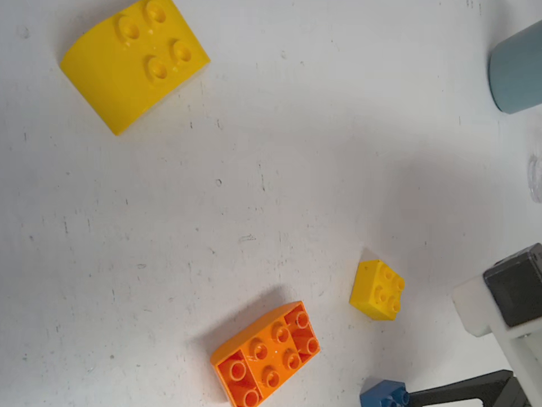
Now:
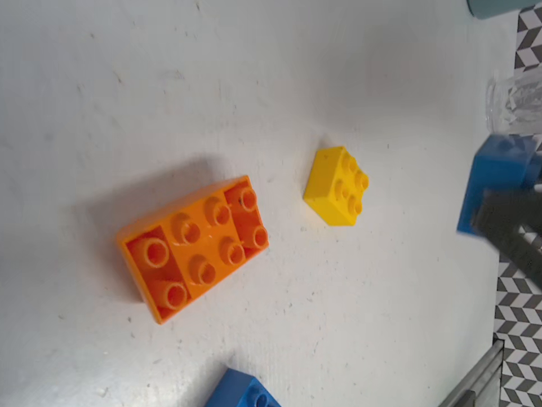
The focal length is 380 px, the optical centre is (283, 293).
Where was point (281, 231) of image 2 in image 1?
[331, 332]
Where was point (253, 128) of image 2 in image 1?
[305, 258]
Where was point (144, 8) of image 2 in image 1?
[227, 200]
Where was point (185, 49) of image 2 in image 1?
[254, 217]
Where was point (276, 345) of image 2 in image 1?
out of view
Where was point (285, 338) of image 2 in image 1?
out of view
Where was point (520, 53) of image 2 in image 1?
out of view
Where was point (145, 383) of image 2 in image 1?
out of view
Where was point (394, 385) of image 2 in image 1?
out of view
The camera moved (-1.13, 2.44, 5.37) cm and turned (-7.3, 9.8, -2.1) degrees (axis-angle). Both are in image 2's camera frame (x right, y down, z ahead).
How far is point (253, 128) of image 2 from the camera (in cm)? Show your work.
Match in image 1: (305, 258)
Lens distortion: small, but non-square pixels can throw off triangulation
Estimated depth ≈ 19.1 cm
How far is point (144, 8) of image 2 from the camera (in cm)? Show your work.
Match in image 1: (227, 200)
Lens distortion: small, but non-square pixels can throw off triangulation
Estimated depth ≈ 14.3 cm
